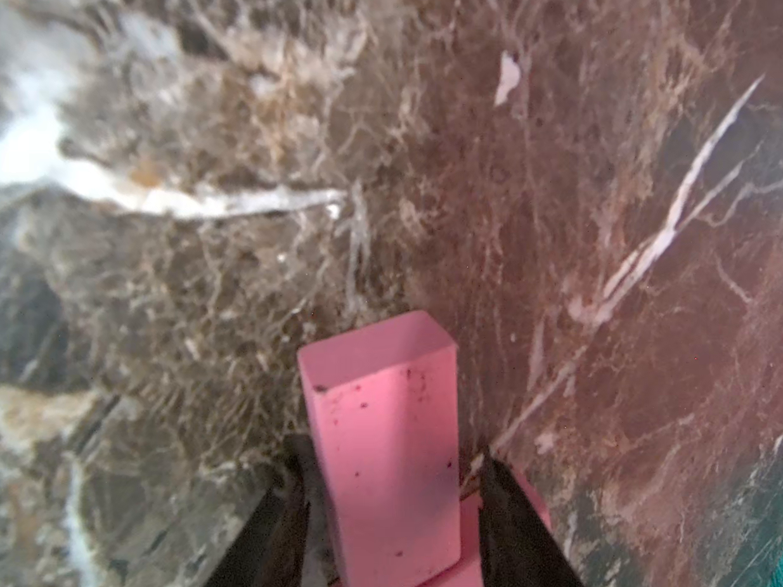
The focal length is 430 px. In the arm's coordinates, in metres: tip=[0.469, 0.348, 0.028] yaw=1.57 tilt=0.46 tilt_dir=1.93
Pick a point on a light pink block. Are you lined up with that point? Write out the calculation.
Light pink block: pixel (381, 440)
Going straight down, the gripper lands at: (391, 481)
Error right in the image ~ -0.008 m
Error up in the image ~ 0.023 m
Image right, in the arm's axes = (cos(yaw), sin(yaw)) = (cos(1.57), sin(1.57)) = (0.001, 1.000)
Image up, in the arm's axes = (-sin(yaw), cos(yaw)) = (-1.000, 0.001)
Move = error right * image right + error up * image up = -0.008 * (0.001, 1.000) + 0.023 * (-1.000, 0.001) = (-0.023, -0.008) m
New position = tip + move = (0.469, 0.348) + (-0.023, -0.008) = (0.446, 0.340) m
Length of the move = sqrt((-0.023)**2 + (-0.008)**2) = 0.024 m
Lined up (within 0.02 m)? 0.024 >= 0.02, so no
